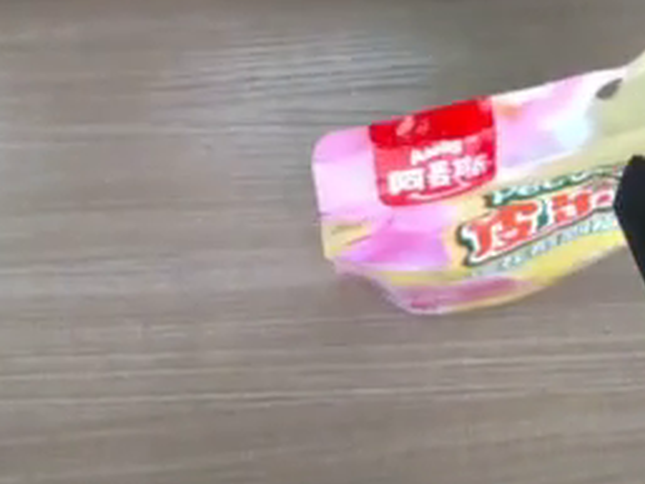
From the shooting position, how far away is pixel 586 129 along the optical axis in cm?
24.5

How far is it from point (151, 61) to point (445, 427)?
9.69 inches

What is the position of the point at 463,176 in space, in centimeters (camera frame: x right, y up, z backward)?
(4.0, 1.9, -24.3)

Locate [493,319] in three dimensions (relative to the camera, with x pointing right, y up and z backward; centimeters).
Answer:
(8.7, -4.0, -43.6)

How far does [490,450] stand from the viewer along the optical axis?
1.405 ft

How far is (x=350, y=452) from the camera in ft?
1.38

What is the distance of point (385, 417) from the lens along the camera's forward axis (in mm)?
426

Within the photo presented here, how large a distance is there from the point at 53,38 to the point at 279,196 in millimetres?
150

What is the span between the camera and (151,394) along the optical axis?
41.5 centimetres

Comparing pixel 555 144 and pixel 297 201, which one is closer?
pixel 555 144

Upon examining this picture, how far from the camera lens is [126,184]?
16.78 inches

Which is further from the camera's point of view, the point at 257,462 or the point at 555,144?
the point at 257,462

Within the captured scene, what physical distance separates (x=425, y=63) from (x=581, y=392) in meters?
0.19

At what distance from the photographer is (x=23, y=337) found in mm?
411

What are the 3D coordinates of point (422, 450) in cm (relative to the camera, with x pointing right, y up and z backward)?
(5.0, -10.5, -42.5)

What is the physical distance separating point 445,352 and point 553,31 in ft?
0.60

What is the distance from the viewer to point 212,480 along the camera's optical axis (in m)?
0.41

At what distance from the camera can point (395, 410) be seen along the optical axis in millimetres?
426

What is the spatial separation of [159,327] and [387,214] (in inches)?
7.84

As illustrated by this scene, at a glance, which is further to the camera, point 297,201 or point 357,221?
point 297,201

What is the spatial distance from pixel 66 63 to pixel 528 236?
0.859 ft
